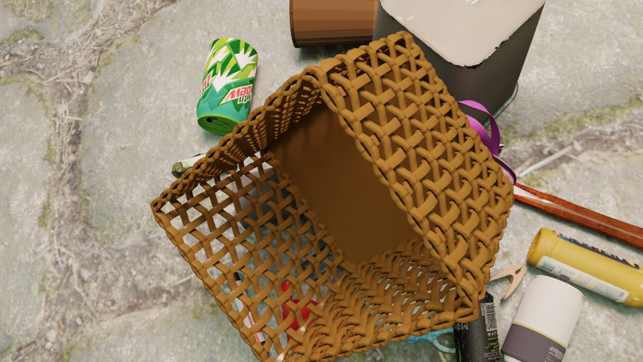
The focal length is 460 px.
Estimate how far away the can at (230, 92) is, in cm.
76.3
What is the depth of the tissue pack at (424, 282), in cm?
59.1
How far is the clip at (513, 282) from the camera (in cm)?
61.7
